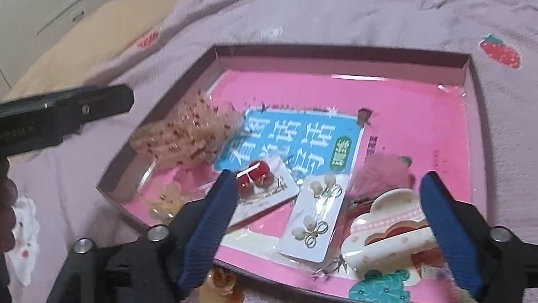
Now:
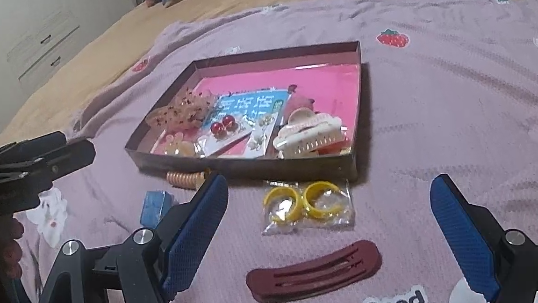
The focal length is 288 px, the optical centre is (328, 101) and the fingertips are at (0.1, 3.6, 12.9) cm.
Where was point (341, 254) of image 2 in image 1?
out of view
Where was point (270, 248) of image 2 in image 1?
out of view
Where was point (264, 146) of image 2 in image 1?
[323, 245]
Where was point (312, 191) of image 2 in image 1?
out of view
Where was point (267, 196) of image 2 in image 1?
out of view
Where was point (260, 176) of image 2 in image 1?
[315, 302]
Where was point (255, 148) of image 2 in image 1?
[304, 240]
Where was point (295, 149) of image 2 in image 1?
[382, 268]
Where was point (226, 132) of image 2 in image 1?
[255, 189]
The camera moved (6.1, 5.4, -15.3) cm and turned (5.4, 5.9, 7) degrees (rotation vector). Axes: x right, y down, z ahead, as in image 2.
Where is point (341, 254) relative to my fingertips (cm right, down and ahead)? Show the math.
Same point in image 1: out of view, so can't triangulate
Depth ≈ 20.7 cm
Right of the camera ≈ 1.0 cm
Down from the camera ≈ 12.2 cm
Offset = (right, down, depth) - fingertips = (1.0, 12.2, 20.7) - (0.1, 3.6, 12.9) = (0.9, 8.6, 7.8) cm
Between the fingers? no
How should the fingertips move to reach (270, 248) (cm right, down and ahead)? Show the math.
Same point in image 1: out of view, so can't triangulate
Depth ≈ 22.4 cm
Right of the camera ≈ -5.1 cm
Down from the camera ≈ 12.8 cm
Offset = (right, down, depth) - fingertips = (-5.1, 12.8, 22.4) - (0.1, 3.6, 12.9) = (-5.2, 9.2, 9.5) cm
Between the fingers? no
